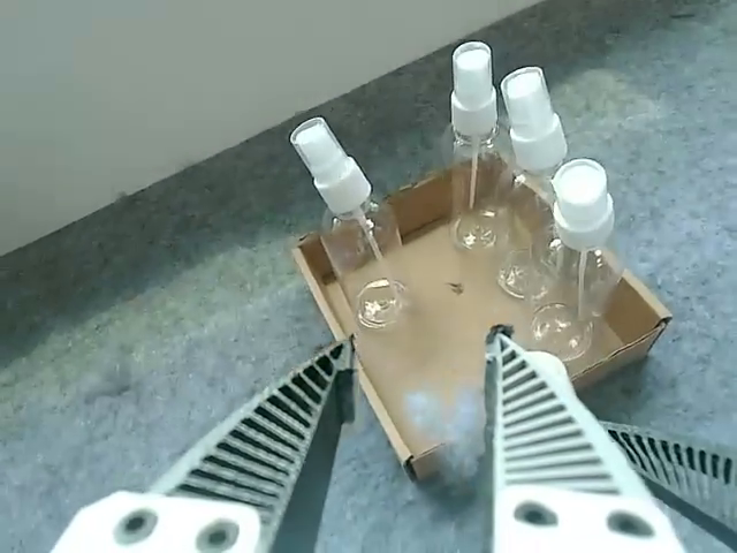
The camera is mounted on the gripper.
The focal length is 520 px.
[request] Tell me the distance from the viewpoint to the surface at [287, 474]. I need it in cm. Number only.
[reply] 9.0
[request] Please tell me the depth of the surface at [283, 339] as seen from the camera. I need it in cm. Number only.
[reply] 34.2
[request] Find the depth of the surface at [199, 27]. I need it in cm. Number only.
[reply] 37.7
